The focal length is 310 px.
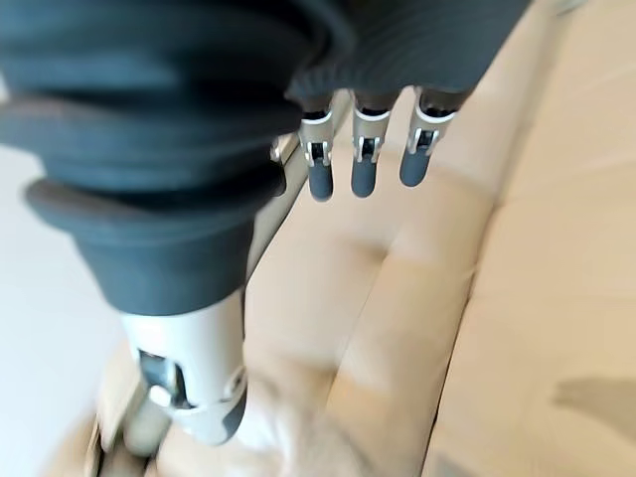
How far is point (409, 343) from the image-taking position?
0.511 m

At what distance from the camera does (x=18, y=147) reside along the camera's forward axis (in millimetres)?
45

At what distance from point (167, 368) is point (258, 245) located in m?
0.509

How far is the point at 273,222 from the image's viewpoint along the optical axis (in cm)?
60.2

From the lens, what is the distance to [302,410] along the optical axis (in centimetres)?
46.2

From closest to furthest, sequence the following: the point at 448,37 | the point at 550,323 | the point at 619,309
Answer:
the point at 448,37 → the point at 619,309 → the point at 550,323

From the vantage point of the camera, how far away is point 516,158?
25.35 inches

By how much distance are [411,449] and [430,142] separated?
0.456m

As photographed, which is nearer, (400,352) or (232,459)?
(232,459)

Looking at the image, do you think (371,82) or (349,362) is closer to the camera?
(371,82)

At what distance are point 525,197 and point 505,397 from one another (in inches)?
14.16

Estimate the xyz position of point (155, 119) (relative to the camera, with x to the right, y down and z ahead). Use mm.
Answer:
(-20, -18, 43)

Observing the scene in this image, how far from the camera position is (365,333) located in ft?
1.688

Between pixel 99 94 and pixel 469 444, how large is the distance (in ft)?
1.860

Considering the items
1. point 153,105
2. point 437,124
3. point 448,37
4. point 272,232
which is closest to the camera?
point 153,105

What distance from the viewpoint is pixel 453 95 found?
0.110m

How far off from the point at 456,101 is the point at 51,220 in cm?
12.6

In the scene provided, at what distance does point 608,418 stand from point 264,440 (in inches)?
15.93

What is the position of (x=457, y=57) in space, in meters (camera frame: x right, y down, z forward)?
(0.034, -0.043, 0.069)

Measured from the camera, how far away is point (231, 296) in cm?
7.9

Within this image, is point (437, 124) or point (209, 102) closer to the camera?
point (209, 102)

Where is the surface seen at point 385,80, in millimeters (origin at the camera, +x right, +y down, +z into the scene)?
(19, -41, 74)

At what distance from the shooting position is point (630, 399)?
32.3 cm
